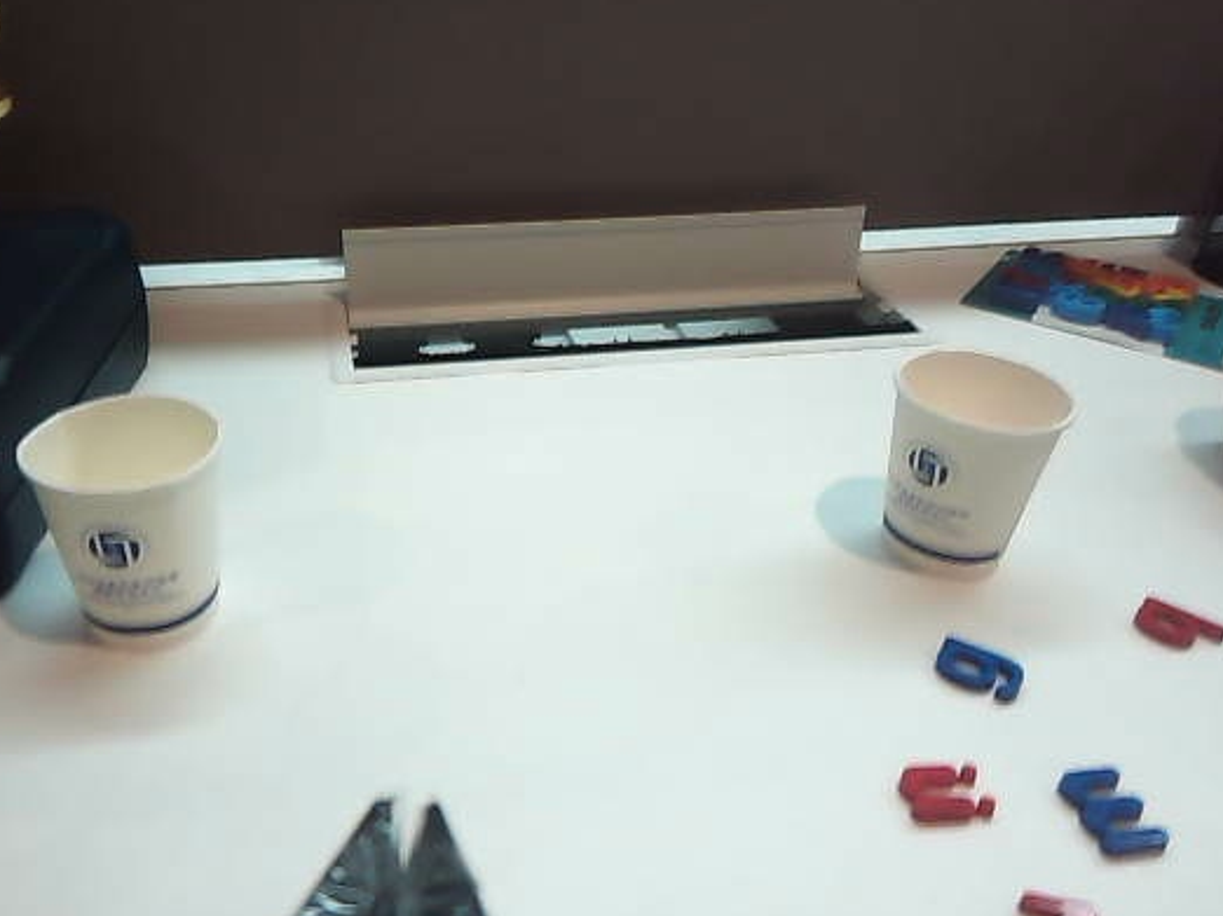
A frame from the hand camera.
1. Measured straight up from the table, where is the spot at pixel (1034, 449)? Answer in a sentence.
The spot at pixel (1034, 449) is 7.5cm above the table.
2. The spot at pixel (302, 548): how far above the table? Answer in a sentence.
The spot at pixel (302, 548) is 0.0cm above the table.
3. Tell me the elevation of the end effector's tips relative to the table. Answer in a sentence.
The fingertips are 22.2cm off the table.
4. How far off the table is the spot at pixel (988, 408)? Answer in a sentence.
Measured up from the table, the spot at pixel (988, 408) is at 6.2cm.
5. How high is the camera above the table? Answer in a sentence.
The lens's height over the table is 30.3cm.
